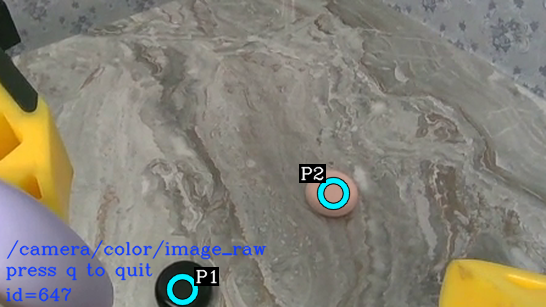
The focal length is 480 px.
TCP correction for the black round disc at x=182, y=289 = 1 inch left, then 9 inches down
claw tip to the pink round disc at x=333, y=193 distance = 15 inches
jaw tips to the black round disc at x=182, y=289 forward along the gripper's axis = 9 inches
